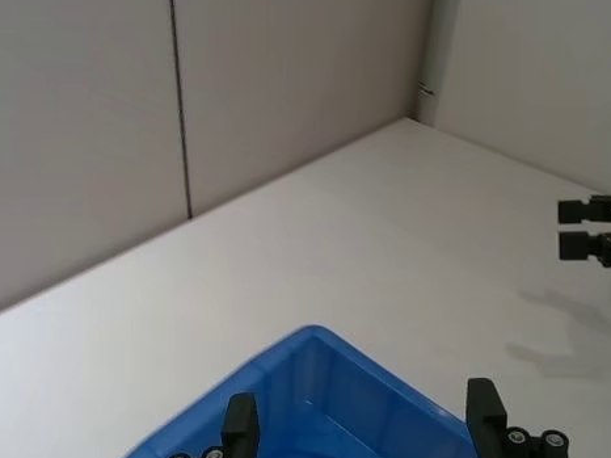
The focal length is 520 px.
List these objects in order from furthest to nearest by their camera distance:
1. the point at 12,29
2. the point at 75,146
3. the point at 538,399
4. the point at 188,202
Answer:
the point at 188,202, the point at 75,146, the point at 538,399, the point at 12,29

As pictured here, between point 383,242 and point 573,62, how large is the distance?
33.1 centimetres

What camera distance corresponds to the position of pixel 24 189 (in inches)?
15.48

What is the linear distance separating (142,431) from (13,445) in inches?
2.99

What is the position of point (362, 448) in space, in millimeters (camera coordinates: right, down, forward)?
(37, 141, 330)

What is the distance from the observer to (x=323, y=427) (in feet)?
1.124

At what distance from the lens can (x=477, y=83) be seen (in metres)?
0.691

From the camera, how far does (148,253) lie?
50.3 cm

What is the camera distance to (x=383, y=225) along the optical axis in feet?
1.880

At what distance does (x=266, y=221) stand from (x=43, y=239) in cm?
21.9

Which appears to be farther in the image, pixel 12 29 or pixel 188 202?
pixel 188 202

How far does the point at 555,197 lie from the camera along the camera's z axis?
2.077 feet

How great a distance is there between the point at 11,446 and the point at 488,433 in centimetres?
30.5

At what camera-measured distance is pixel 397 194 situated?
625 mm

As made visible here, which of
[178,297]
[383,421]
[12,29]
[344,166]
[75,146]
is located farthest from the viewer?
[344,166]

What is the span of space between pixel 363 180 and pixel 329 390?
14.02 inches

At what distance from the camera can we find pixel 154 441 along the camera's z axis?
0.261m

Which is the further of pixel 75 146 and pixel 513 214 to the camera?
pixel 513 214

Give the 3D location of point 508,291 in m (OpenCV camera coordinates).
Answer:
(0.196, 0.061, 0.487)

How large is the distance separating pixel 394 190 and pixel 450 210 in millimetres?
73

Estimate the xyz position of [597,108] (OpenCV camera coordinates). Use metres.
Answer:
(0.359, -0.148, 0.611)

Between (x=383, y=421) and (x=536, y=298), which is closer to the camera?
(x=383, y=421)

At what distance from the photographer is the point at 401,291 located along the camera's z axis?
479mm
